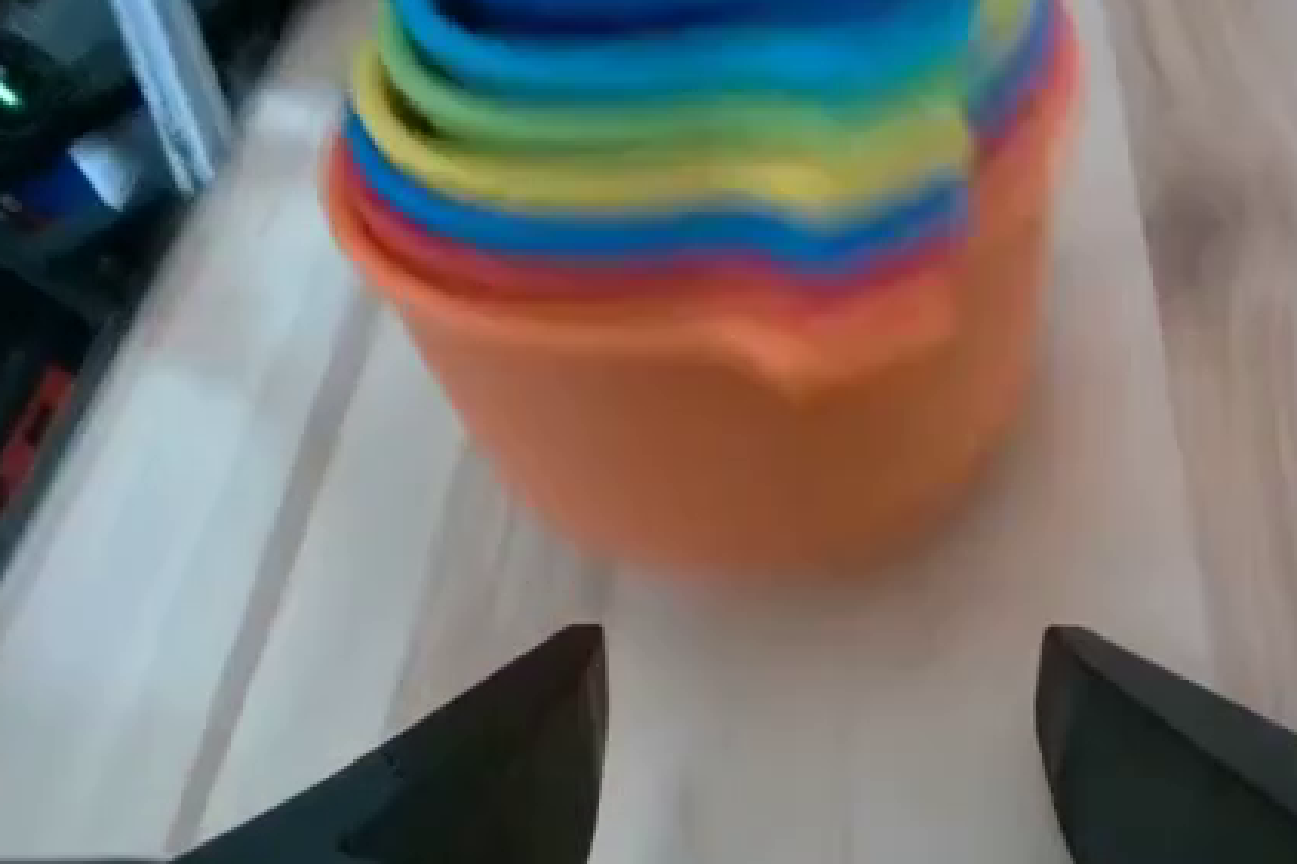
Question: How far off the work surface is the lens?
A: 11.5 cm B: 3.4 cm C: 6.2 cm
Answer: A

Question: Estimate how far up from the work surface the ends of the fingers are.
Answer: 2.2 cm

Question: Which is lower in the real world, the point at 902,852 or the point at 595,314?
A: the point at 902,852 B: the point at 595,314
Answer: A

